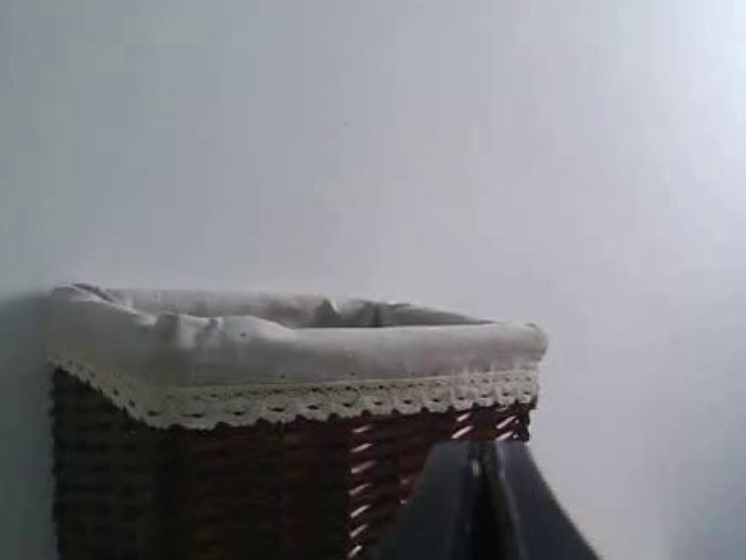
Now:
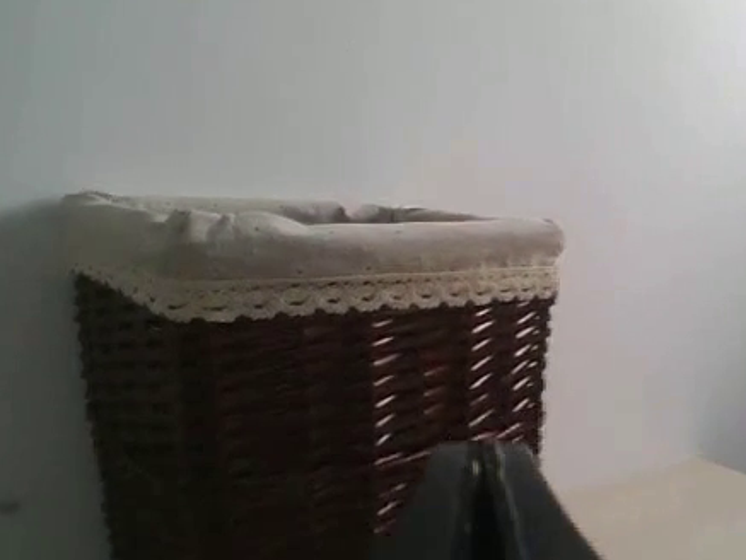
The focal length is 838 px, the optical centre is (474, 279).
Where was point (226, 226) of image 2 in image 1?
[213, 331]
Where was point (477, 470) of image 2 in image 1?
on the gripper
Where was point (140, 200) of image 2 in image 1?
[129, 294]
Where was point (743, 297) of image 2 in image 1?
[722, 392]
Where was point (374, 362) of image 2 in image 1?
[352, 469]
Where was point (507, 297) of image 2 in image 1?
[488, 402]
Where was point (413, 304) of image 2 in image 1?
[395, 410]
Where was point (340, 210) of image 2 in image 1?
[326, 303]
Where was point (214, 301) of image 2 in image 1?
[194, 407]
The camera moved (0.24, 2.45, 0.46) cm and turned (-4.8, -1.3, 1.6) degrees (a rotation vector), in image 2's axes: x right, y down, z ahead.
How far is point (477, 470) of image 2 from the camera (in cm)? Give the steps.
Match in image 1: it moves with the camera, so can't triangulate
Depth by eye ≈ 10.4 cm
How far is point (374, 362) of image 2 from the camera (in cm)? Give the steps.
Match in image 1: (352, 469)
Lens distortion: small
Corrected for the turn = (352, 469) rotated by (4.8, 1.3, -1.6) degrees = (377, 399)
Parallax in y = 399 − 362 = 37 px
Pixels from centre = 399 − 279 = 120 px
Depth = (focal length × move down − pixels from centre × move ahead) ÷ parallax = (838 × 2.45 − 120 × 0.46) ÷ 37 = (2053.1 − 55.2) ÷ 37 = 1997.9 ÷ 37 = 54.0 cm
